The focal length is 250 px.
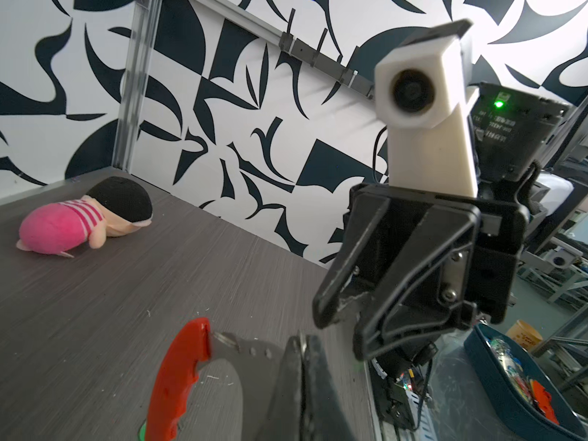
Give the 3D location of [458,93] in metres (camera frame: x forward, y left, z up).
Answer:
(0.106, -0.074, 0.053)

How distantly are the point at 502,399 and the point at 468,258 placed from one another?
66.5cm

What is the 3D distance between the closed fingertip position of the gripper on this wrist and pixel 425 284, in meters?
0.079

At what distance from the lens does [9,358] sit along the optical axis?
29.2cm

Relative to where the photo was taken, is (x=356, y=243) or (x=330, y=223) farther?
(x=330, y=223)

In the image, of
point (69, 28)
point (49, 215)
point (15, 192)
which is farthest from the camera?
point (15, 192)

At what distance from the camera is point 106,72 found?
569 millimetres

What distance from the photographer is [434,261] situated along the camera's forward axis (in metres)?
0.112

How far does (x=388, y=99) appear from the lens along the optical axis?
0.391 ft

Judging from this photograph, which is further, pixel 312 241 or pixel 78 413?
pixel 312 241

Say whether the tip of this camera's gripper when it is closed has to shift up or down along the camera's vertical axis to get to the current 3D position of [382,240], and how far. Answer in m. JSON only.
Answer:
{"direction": "up", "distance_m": 0.037}

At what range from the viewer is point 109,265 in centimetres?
43.4

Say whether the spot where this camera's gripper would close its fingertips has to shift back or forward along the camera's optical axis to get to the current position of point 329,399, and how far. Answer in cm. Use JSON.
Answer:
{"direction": "back", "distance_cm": 3.1}

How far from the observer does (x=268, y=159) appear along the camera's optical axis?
2.266ft

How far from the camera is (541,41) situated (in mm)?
524

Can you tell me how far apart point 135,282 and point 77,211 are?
138 mm

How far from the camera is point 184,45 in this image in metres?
0.605

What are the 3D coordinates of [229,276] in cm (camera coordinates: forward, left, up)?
(53.5, 13.5, -11.0)

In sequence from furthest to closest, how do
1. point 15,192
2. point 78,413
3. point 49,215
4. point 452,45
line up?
point 15,192
point 49,215
point 78,413
point 452,45

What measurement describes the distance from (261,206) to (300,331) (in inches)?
14.46

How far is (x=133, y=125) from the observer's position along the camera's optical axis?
67.8 centimetres

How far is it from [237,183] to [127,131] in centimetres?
31.9

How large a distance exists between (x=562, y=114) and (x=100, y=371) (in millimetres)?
500

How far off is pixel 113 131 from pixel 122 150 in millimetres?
54

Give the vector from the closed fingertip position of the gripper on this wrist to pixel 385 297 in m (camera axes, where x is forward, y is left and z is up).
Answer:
(0.004, -0.035, 0.018)

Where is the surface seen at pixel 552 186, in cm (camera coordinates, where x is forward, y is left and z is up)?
(30.7, -33.6, 4.1)

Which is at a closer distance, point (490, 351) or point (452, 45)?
point (452, 45)
